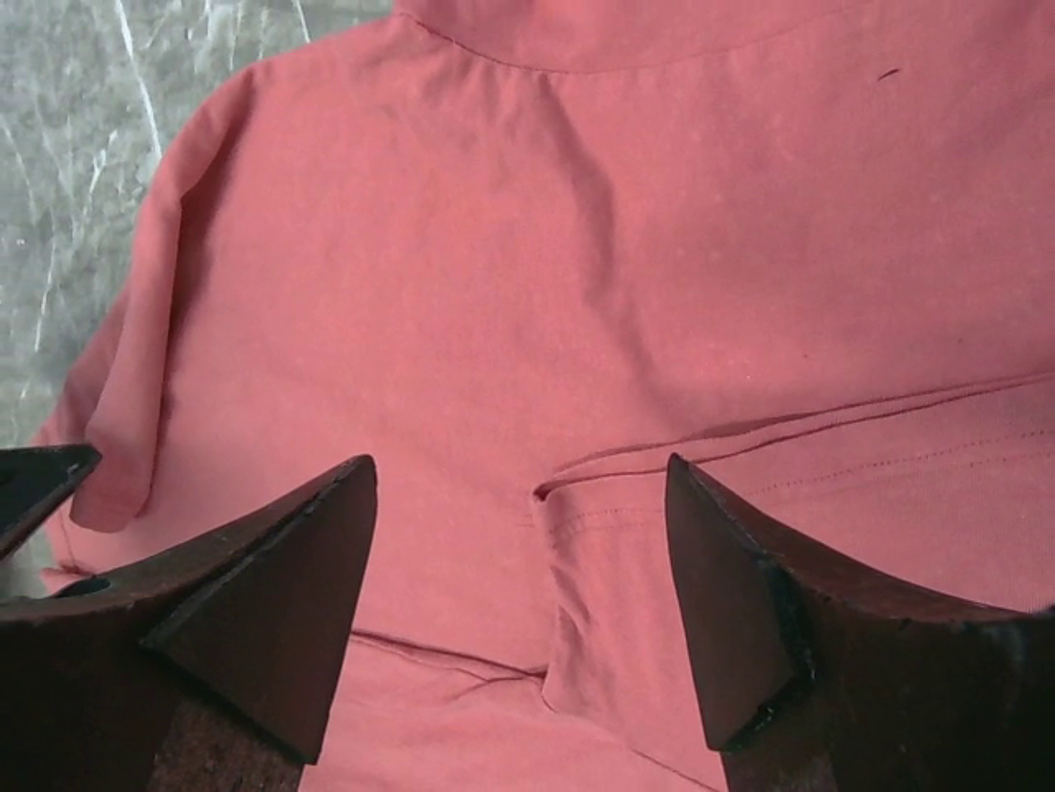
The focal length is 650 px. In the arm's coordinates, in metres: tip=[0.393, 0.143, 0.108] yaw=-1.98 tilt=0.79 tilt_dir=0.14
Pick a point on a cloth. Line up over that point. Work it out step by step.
Cloth: at (518, 251)
Going straight down, the gripper lands at: (649, 394)
Offset right in the picture: about -0.051 m
Offset up in the picture: about 0.049 m
Picture right, in the arm's axes = (cos(yaw), sin(yaw)) = (cos(-1.98), sin(-1.98)) = (-0.398, -0.917)
Picture up, in the arm's axes = (-sin(yaw), cos(yaw)) = (0.917, -0.398)
Move = offset right * picture right + offset up * picture up = -0.051 * (-0.398, -0.917) + 0.049 * (0.917, -0.398) = (0.065, 0.027) m
New position = tip + move = (0.393, 0.143) + (0.065, 0.027) = (0.458, 0.170) m
Distance to move = sqrt(0.065^2 + 0.027^2) = 0.070 m
Lined up before the move (within 0.02 m)? 0.070 >= 0.02, so no
